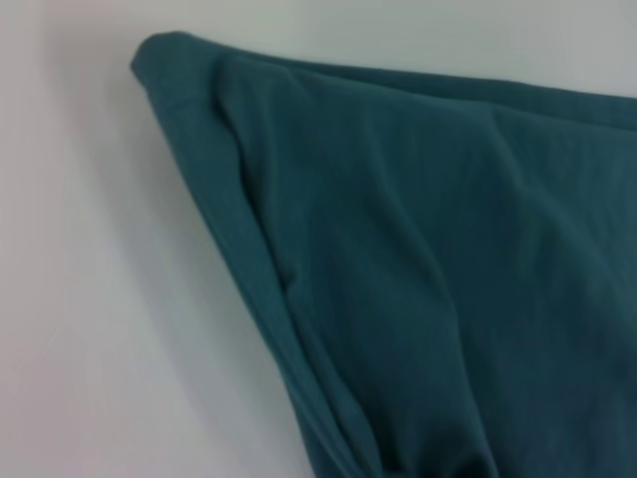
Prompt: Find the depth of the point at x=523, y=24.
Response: 32.8 cm

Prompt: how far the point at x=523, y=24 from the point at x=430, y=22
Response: 6.1 cm

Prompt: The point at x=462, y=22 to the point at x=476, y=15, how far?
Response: 1.1 cm

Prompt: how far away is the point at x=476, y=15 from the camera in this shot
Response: 31.5 cm

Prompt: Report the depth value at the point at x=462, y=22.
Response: 31.0 cm

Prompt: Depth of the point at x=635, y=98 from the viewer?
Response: 35.0 cm

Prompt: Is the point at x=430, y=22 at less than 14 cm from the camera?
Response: No

